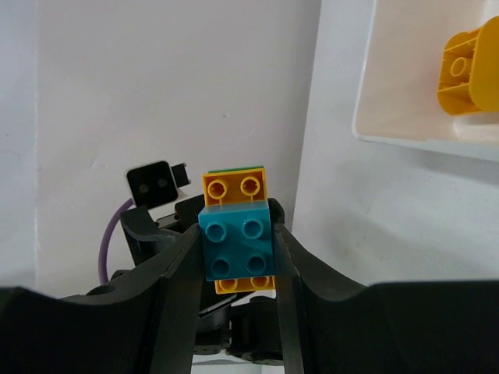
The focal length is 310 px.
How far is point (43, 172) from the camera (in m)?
0.64
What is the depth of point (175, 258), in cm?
9.8
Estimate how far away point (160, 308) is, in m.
0.07
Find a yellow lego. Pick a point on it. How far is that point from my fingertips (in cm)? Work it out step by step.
Where the fingertips would meet: pixel (240, 229), depth ≈ 14.9 cm
Yellow lego: pixel (468, 81), depth ≈ 21.9 cm
Forward = object depth − fingertip depth = 21.9 − 14.9 = 7.0 cm
Right of the fingertips ≈ 16.2 cm
Down from the fingertips ≈ -9.7 cm
Straight-line distance = √(forward² + right² + down²) = √(7.0² + 16.2² + (-9.7)²) = 20.1 cm
